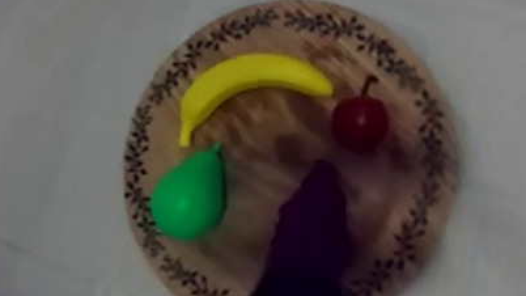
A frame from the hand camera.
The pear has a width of 7.1 cm.
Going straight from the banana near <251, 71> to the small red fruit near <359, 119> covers 10.3 cm.
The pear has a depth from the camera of 40.2 cm.
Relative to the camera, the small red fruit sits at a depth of 39.9 cm.
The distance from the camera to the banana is 42.8 cm.
